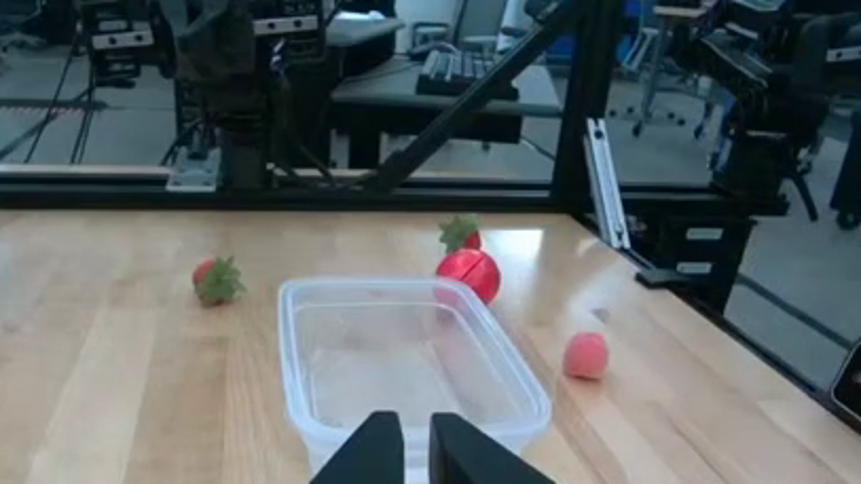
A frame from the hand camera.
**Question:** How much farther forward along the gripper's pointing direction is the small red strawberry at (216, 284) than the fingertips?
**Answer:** 0.382 metres.

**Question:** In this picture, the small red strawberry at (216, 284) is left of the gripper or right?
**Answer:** Left.

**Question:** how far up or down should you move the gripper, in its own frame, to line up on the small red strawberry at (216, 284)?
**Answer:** 0.083 metres down.

